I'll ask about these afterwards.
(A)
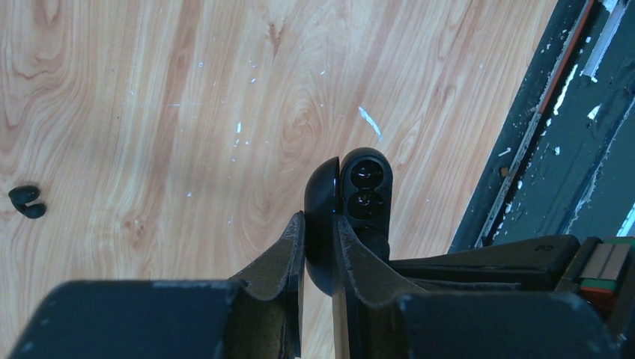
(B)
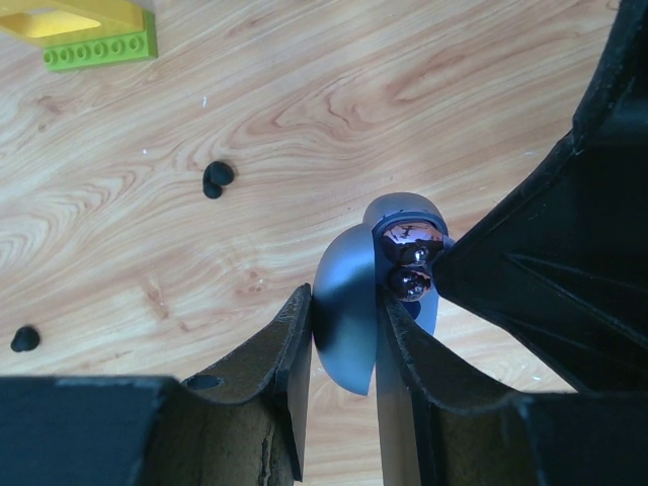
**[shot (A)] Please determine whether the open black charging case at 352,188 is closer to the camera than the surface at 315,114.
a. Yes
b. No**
a

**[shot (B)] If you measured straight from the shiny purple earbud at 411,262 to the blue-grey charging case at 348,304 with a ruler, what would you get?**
2.4 centimetres

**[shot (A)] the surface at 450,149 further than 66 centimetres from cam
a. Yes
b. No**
b

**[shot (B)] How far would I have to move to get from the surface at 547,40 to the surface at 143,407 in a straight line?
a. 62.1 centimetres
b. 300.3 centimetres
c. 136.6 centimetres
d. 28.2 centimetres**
d

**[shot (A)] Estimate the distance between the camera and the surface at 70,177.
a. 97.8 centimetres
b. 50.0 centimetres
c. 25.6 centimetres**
c

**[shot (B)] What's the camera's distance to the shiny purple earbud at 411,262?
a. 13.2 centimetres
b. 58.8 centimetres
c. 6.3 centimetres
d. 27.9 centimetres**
a

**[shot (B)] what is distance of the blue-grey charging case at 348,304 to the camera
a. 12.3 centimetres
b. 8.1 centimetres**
a

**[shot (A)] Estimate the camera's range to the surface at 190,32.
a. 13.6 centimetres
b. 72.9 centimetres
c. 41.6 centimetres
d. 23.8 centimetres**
d

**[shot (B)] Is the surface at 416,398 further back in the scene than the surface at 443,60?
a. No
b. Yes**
a

